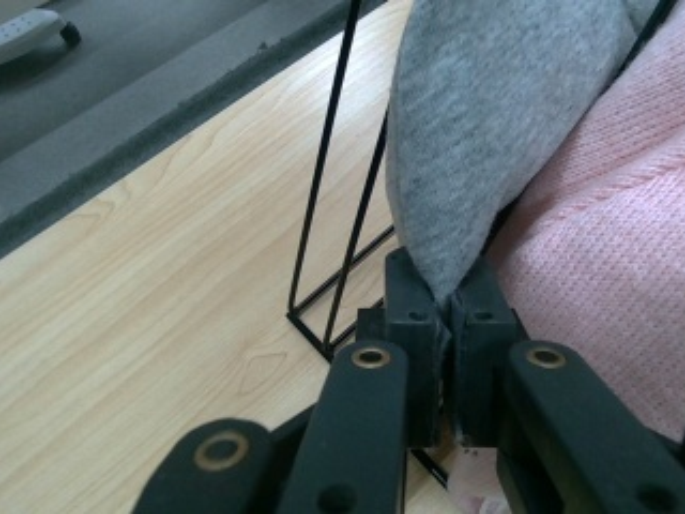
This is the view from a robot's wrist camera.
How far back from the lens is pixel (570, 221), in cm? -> 9.6 cm.
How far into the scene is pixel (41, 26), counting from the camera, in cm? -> 143.2 cm.
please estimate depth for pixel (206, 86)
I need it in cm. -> 132.2 cm.
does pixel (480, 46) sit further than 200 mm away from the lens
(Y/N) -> N.
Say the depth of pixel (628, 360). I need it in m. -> 0.092 m.
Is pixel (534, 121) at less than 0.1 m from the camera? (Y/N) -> Y.
